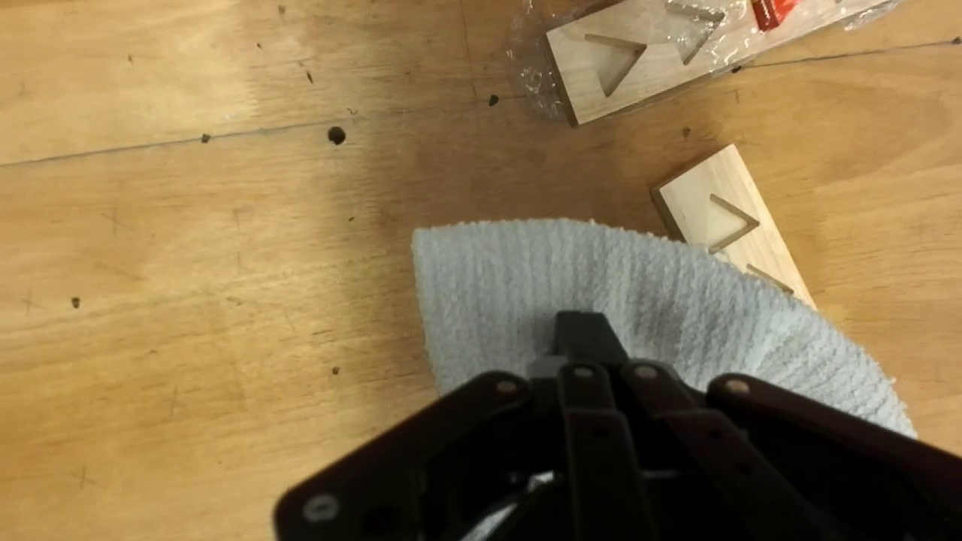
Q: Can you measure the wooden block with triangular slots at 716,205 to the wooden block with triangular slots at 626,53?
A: 10.3 cm
